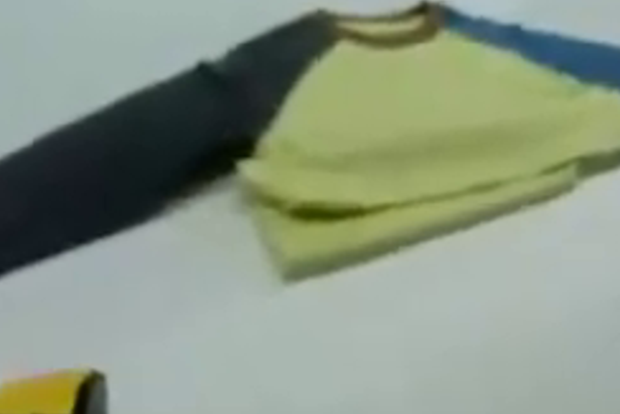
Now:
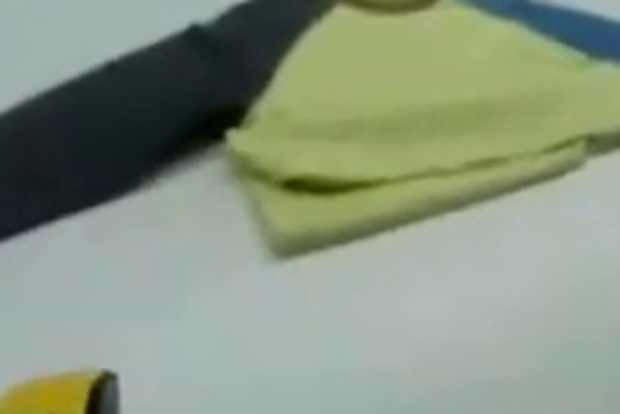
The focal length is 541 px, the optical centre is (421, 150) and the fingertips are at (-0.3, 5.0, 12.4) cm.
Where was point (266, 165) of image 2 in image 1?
[276, 194]
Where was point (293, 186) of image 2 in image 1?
[301, 213]
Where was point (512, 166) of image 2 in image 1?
[508, 189]
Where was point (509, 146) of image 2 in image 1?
[506, 170]
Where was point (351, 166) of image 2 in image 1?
[356, 193]
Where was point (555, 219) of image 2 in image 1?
[551, 239]
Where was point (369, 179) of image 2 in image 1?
[374, 204]
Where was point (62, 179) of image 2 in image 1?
[80, 208]
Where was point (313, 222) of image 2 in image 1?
[320, 247]
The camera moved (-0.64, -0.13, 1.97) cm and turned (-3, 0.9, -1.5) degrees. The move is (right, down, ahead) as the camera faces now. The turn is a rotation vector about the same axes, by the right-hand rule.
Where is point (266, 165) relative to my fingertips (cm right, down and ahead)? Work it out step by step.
In image 1: (276, 194)
Lens distortion: small
Without the rotation = (276, 194) rotated by (3, -0.9, 1.5) degrees = (267, 162)
Disparity in y = 162 - 165 = -3 px, too small to triangulate
Estimated depth ≈ 30.9 cm
Right of the camera ≈ -9.1 cm
Down from the camera ≈ 0.9 cm
Offset = (right, down, depth) - fingertips = (-9.1, 0.9, 30.9) - (-0.3, 5.0, 12.4) = (-8.8, -4.1, 18.5) cm
Between the fingers? no
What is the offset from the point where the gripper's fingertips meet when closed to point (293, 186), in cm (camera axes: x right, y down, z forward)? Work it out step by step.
In image 1: (301, 213)
Lens distortion: small
Without the rotation = (301, 213) rotated by (3, -0.9, 1.5) degrees = (291, 181)
Disparity in y = 181 - 186 = -5 px, too small to triangulate
Estimated depth ≈ 31.1 cm
Right of the camera = (x - centre x) * depth / focal length = (293 - 421) * 31.1 / 541 = -7.4 cm
Down from the camera = (y - centre y) * depth / focal length = (186 - 150) * 31.1 / 541 = 2.1 cm
Offset = (right, down, depth) - fingertips = (-7.4, 2.1, 31.1) - (-0.3, 5.0, 12.4) = (-7.1, -2.9, 18.7) cm
Between the fingers? no
